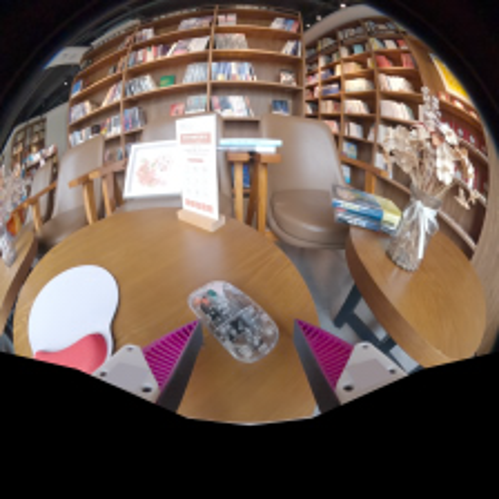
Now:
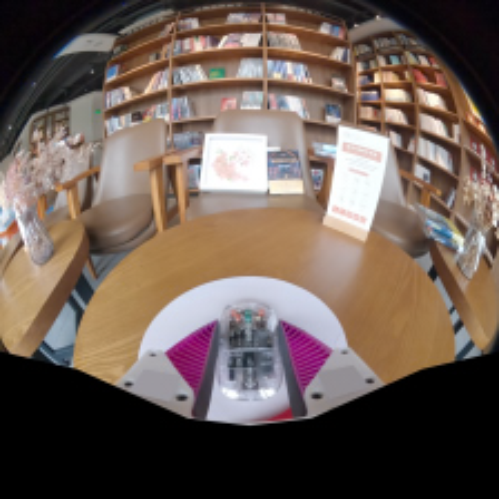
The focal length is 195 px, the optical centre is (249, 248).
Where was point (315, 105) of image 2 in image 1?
[263, 103]
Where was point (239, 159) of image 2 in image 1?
[159, 165]
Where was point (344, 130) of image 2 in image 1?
[180, 123]
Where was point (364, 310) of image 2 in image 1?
[148, 299]
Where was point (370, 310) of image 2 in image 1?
[155, 300]
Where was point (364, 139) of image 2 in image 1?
[194, 125]
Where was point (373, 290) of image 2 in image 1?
[175, 281]
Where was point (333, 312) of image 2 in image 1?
[118, 296]
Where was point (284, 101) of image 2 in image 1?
[227, 102]
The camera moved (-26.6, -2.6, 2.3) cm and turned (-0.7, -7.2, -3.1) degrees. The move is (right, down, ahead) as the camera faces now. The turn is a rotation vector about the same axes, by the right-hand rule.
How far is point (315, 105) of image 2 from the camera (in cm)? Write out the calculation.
In image 1: (263, 103)
Lens distortion: too large to triangulate
Depth by eye ≈ 155.5 cm
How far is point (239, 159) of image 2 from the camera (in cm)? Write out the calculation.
In image 1: (159, 165)
Lens distortion: too large to triangulate
Depth by eye ≈ 83.3 cm
